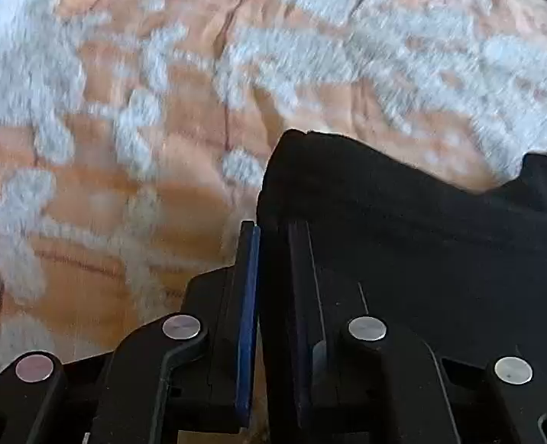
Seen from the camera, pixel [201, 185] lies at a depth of 17.5 centimetres.
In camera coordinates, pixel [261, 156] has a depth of 19.4 centimetres.
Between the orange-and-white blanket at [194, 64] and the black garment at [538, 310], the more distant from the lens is the orange-and-white blanket.
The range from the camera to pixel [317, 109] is 22.4 centimetres.
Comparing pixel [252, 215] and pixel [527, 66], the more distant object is pixel [527, 66].
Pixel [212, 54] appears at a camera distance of 22.3 centimetres.
